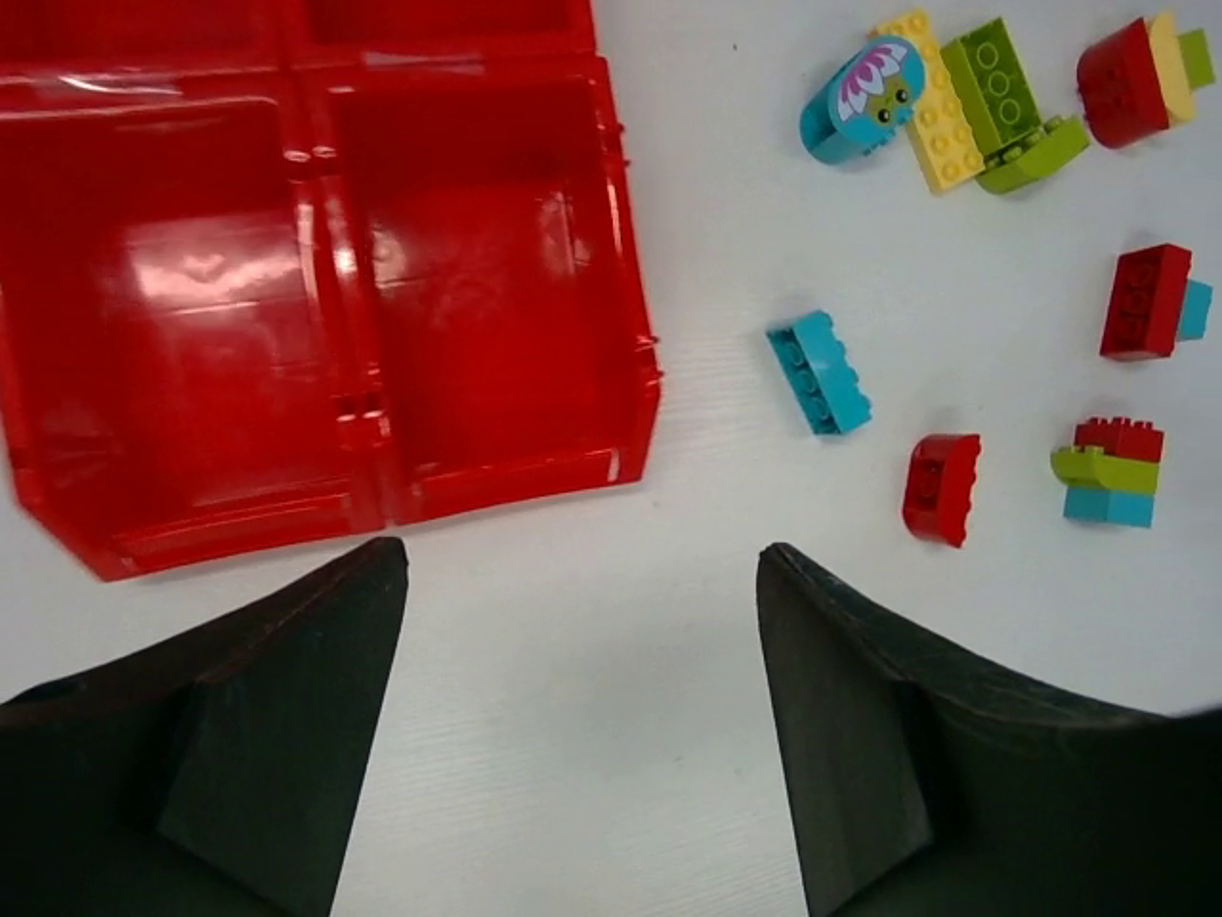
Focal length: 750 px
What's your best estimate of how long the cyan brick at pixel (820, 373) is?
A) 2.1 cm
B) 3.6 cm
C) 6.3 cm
C

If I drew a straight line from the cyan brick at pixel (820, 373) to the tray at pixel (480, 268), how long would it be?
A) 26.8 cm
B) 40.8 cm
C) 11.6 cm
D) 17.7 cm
D

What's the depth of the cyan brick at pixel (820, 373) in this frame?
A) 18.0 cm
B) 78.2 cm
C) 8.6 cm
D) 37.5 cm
D

